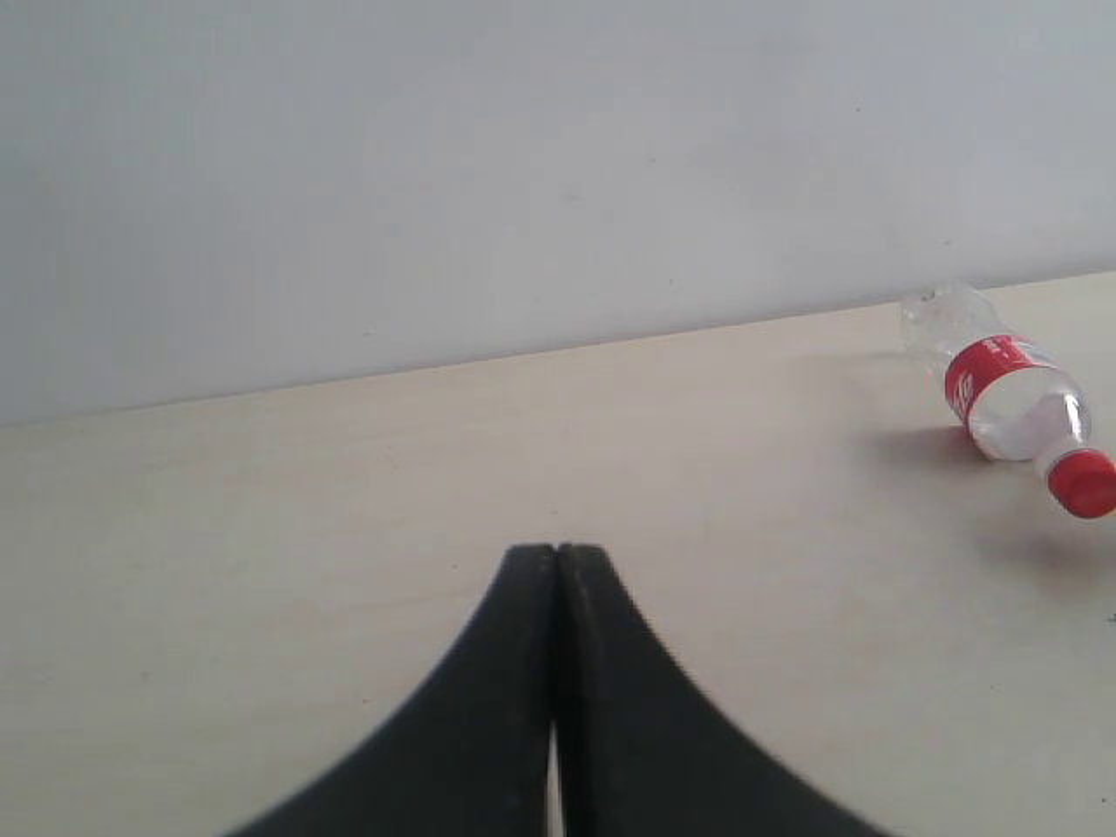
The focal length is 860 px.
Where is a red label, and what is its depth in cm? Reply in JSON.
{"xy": [1001, 356], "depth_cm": 50.2}
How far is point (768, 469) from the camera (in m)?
0.52
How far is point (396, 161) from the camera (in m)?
0.62
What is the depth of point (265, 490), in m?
0.55
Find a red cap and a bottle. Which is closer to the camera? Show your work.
Red cap: at (1083, 478), depth ≈ 39.9 cm
Bottle: at (1020, 408), depth ≈ 47.8 cm
Compare the depths: 39.9 < 47.8
Answer: red cap
